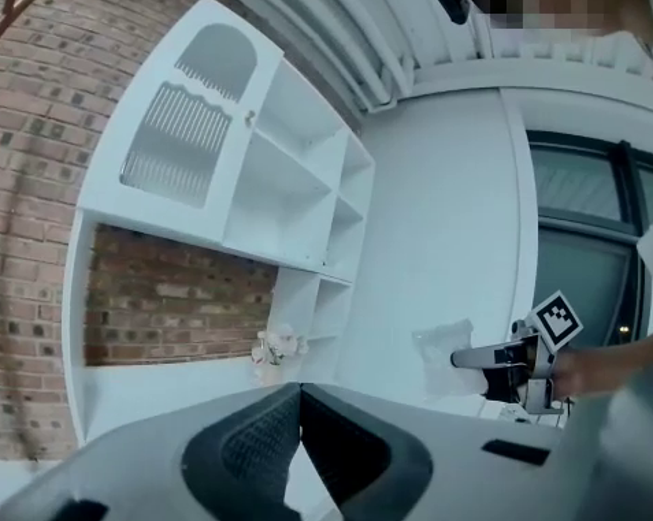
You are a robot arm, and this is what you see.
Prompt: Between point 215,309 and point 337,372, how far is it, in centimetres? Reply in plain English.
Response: The actual distance between point 337,372 and point 215,309 is close to 89.5 centimeters.

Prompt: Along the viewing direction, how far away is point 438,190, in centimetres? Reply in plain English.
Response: By my estimate, point 438,190 is 117.9 centimeters from the camera.

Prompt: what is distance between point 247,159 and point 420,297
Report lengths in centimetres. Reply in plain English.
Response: Straight-line distance, point 247,159 to point 420,297: 105.7 centimeters.

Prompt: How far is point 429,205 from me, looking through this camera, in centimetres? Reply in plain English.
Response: Along the camera's viewing axis, point 429,205 is 119.5 centimeters out.

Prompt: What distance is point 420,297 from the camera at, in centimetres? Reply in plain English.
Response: From the lens, point 420,297 is about 110.1 centimeters away.

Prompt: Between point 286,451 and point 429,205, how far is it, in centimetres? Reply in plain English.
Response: The straight-line distance between point 429,205 and point 286,451 is 135.2 centimeters.

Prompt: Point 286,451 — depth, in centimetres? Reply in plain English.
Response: The range from the camera to point 286,451 is 7.7 centimeters.

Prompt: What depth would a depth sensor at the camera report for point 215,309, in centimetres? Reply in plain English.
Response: Measured from the camera, point 215,309 is 74.5 centimeters away.

